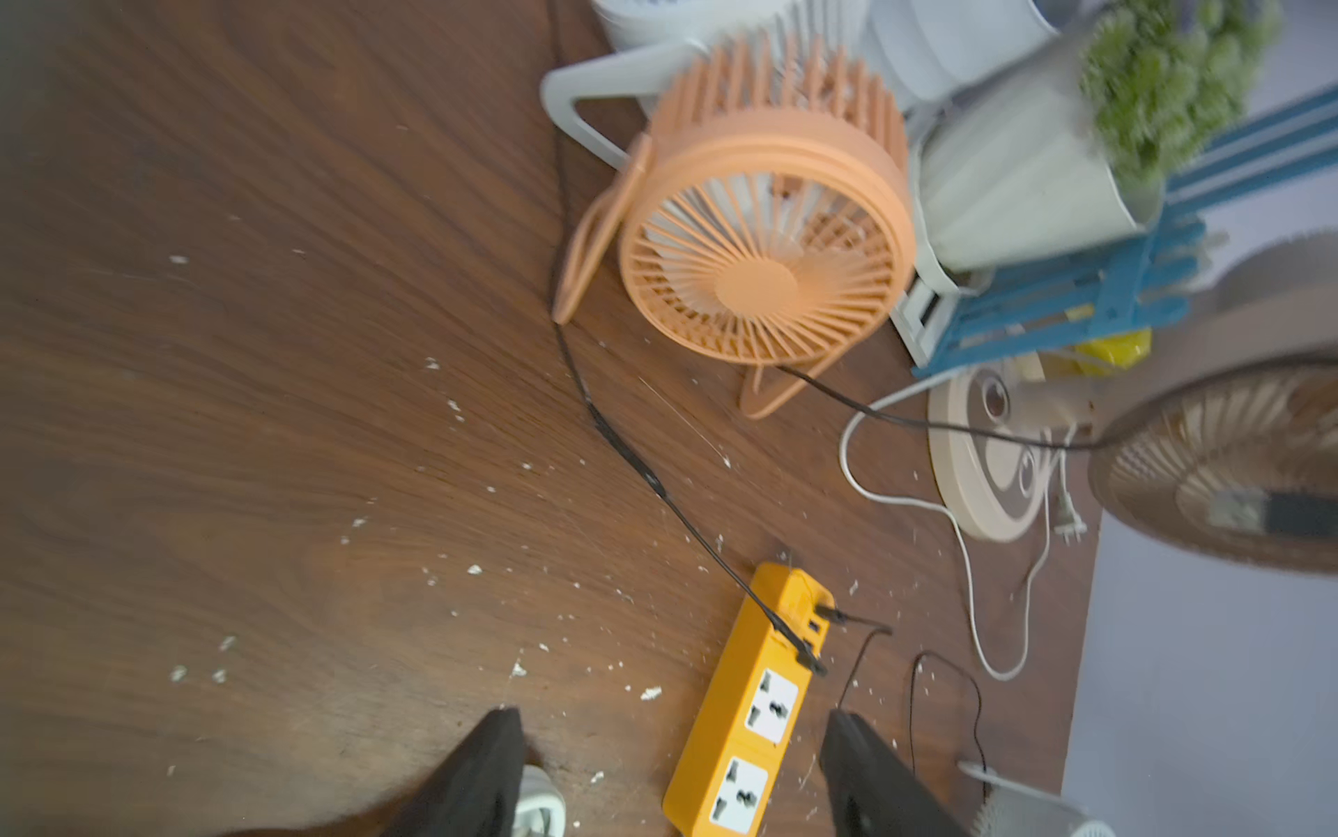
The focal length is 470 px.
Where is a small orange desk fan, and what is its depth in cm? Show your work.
Pixel: (759, 254)
Opposite edges: (639, 137), (897, 302)
Apparent size = √((897 - 639)² + (302 - 137)²) = 306 px
True size ≈ 12.9 cm
Depth = focal length × true size / apparent size = 470 × 12.9 / 306 = 19.8 cm
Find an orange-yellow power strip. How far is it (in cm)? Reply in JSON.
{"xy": [749, 713], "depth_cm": 27.7}
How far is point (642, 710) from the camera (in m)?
0.280
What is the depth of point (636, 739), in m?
0.277
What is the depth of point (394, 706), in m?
0.208
